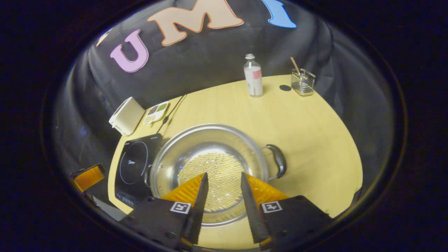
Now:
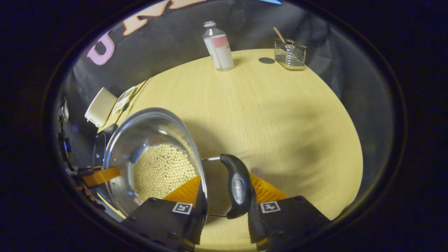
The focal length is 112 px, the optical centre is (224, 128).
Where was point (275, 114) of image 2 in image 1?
[295, 129]
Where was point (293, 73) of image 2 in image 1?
[304, 98]
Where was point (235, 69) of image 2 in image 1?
[264, 95]
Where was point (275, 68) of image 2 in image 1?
[292, 94]
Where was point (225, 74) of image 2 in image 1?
[257, 100]
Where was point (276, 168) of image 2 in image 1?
[300, 161]
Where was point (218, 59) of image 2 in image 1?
[253, 88]
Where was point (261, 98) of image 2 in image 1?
[286, 119]
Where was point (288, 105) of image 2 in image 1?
[302, 123]
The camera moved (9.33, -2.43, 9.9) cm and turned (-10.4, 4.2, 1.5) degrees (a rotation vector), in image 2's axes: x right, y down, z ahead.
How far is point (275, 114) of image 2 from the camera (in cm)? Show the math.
Same point in image 1: (295, 129)
Lens distortion: too large to triangulate
Depth ~ 19.7 cm
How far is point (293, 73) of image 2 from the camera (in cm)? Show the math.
Same point in image 1: (304, 98)
Lens distortion: too large to triangulate
Depth ~ 24.2 cm
